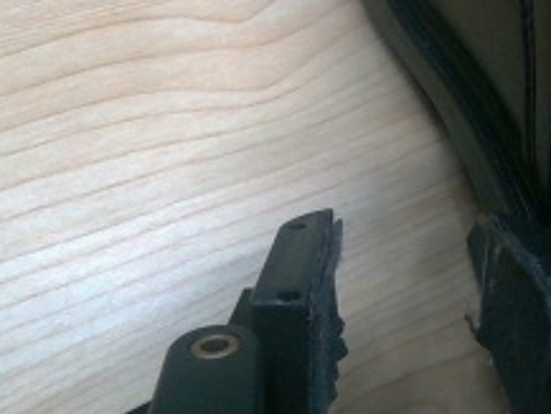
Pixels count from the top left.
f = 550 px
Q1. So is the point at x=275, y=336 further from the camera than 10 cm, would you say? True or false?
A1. False

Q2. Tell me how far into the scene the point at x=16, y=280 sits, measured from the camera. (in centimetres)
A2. 13.1 cm

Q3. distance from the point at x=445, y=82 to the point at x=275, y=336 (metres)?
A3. 0.071 m

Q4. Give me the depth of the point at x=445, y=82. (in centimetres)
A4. 11.7 cm

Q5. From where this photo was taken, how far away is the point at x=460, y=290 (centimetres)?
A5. 12.2 cm

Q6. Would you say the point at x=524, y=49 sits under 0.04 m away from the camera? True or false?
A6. False

